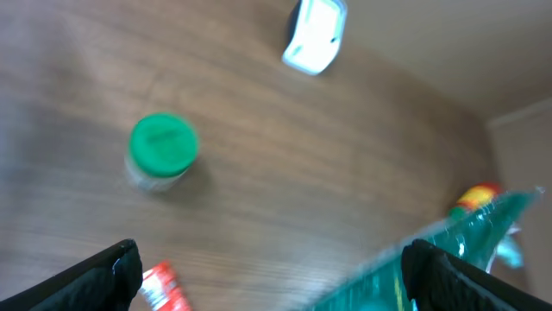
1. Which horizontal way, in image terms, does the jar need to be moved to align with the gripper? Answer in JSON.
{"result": "right"}
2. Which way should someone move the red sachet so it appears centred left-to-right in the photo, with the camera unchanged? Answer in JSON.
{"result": "right"}
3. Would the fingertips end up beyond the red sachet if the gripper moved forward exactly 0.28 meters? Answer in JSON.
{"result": true}
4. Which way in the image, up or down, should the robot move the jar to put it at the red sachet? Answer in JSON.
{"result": "down"}
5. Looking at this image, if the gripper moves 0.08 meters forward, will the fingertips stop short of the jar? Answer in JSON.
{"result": true}
